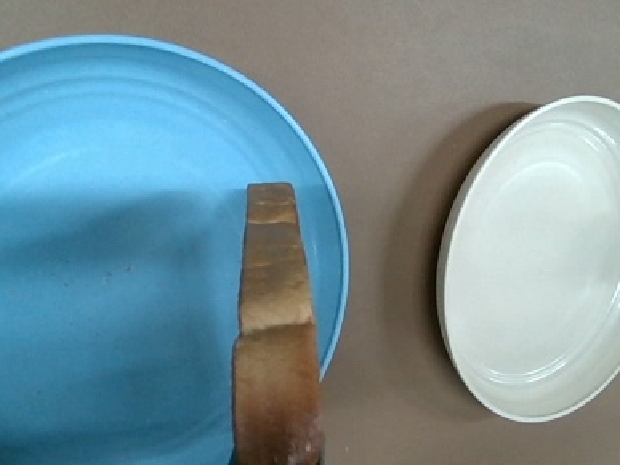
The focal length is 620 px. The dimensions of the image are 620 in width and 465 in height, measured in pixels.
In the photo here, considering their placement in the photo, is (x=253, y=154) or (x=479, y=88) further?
(x=479, y=88)

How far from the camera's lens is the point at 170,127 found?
25.4cm

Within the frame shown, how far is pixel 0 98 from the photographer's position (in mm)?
217

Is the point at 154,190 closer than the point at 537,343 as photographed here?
Yes

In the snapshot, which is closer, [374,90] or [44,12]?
[44,12]

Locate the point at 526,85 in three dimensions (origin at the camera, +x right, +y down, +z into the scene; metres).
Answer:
(0.127, -0.086, 0.361)

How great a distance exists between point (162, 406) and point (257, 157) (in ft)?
0.383

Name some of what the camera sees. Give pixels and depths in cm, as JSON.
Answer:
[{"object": "blue plate", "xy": [26, 274], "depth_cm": 23.8}, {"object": "slice", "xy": [277, 323], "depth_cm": 12.8}]

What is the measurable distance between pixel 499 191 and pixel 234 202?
16.6 centimetres

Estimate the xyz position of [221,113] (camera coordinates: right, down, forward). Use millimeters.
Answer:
(-36, -49, 258)

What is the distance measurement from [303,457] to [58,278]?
155 mm

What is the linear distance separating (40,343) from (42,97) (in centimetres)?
9.5

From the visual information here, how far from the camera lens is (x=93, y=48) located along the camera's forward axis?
0.730 feet

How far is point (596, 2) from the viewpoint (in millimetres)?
378

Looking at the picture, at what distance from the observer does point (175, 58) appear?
0.238 metres

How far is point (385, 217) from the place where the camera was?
0.327 meters

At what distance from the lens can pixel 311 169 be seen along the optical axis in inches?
10.81

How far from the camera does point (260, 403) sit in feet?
0.406
